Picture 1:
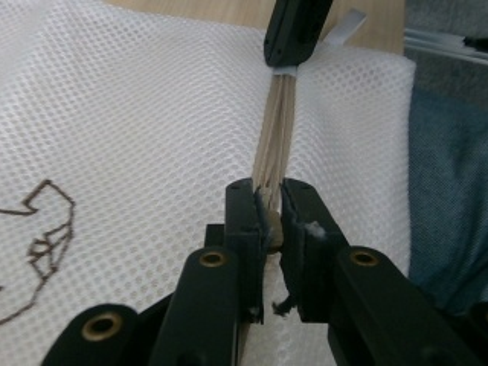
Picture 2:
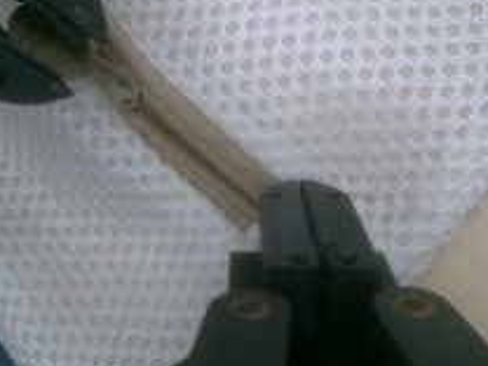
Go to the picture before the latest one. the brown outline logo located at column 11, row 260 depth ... 13.8 centimetres.
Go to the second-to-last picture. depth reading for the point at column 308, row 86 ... 18.0 centimetres.
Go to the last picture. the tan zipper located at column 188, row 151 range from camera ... 11.6 centimetres.
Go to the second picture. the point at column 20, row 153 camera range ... 12.6 centimetres.
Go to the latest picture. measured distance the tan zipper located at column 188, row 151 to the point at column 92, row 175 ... 2.4 centimetres.
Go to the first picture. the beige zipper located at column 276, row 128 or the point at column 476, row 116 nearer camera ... The beige zipper located at column 276, row 128.
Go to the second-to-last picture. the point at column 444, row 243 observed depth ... 22.3 centimetres.
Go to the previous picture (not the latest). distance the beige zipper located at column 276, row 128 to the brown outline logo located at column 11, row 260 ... 13.4 centimetres.
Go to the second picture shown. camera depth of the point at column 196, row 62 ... 11.7 centimetres.
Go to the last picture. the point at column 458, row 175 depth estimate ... 10.3 centimetres.
